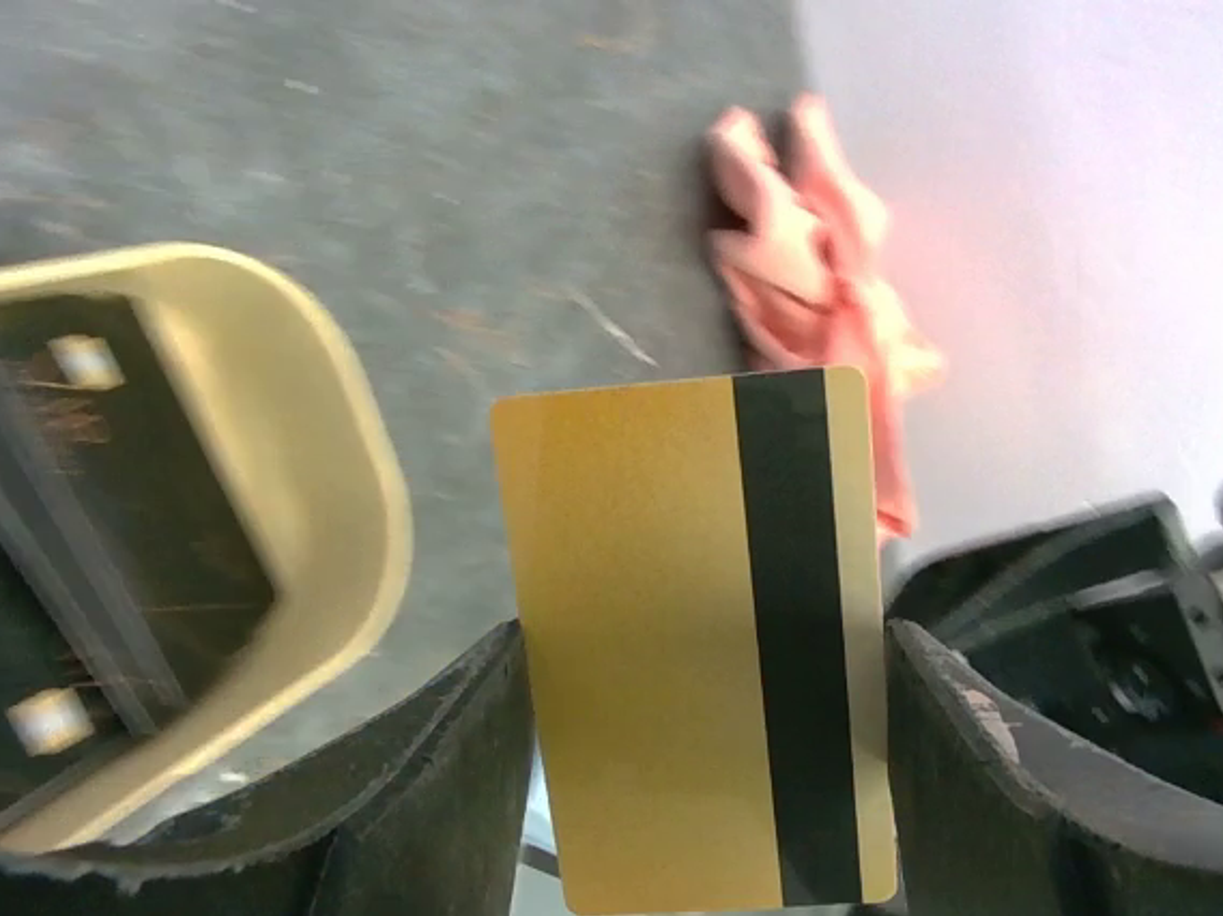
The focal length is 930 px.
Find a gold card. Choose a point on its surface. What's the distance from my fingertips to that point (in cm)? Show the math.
Where the fingertips would meet: pixel (707, 635), depth ≈ 14.9 cm
Gold card: pixel (688, 484), depth ≈ 13.4 cm
Ahead = object depth − fingertip depth = 13.4 − 14.9 = -1.5 cm
Right of the fingertips ≈ -0.3 cm
Down from the fingertips ≈ -2.4 cm
Distance = √(ahead² + right² + down²) = √((-1.5)² + (-0.3)² + (-2.4)²) = 2.8 cm
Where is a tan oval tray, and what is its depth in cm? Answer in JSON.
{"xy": [259, 355], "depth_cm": 23.7}
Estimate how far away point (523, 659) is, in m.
0.133
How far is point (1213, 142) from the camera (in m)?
0.652
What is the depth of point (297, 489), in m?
0.252
